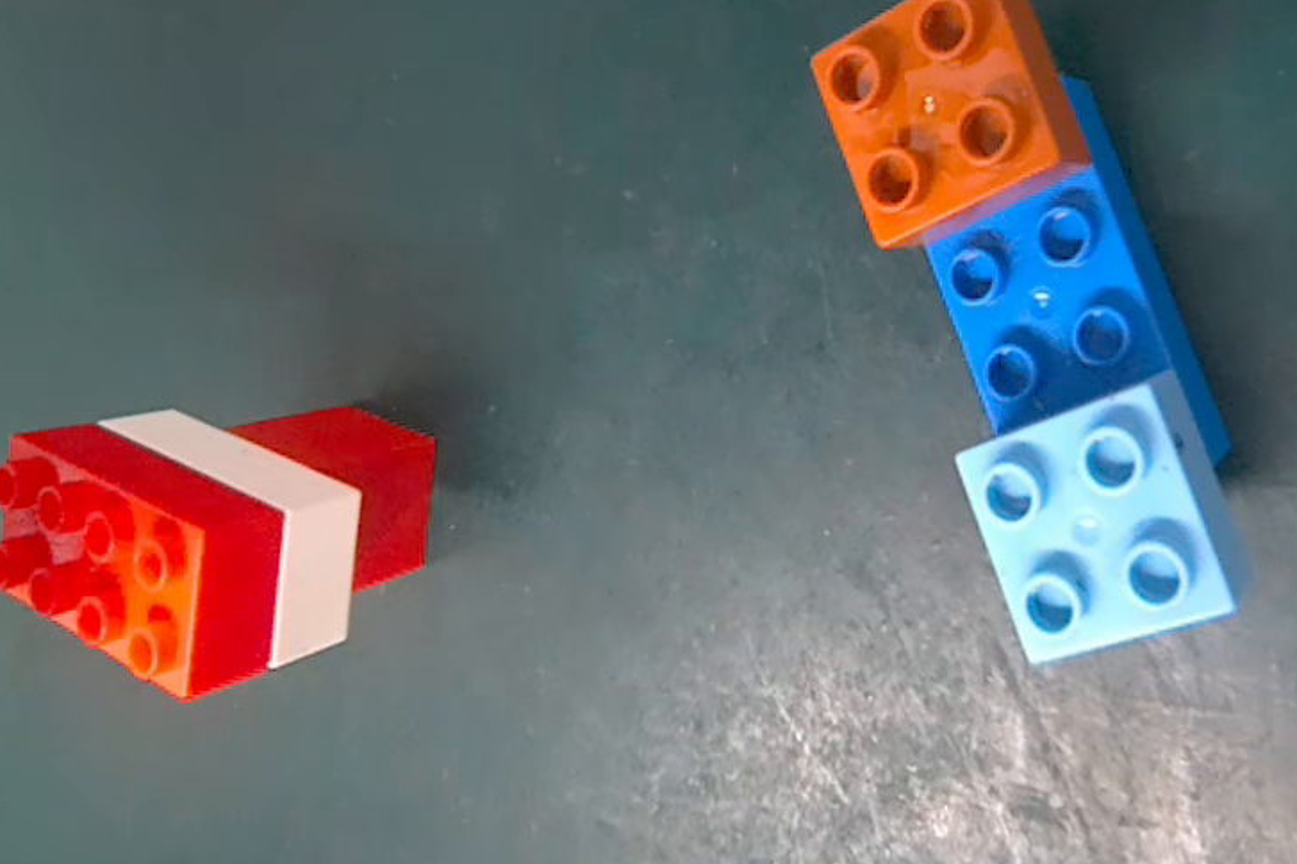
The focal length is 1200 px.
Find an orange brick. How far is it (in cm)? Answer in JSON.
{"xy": [944, 97], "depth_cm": 18.6}
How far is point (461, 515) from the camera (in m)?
0.292
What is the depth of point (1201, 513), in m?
0.171
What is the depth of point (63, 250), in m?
0.368
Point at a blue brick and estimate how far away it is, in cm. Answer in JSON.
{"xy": [1098, 506], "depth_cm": 17.7}
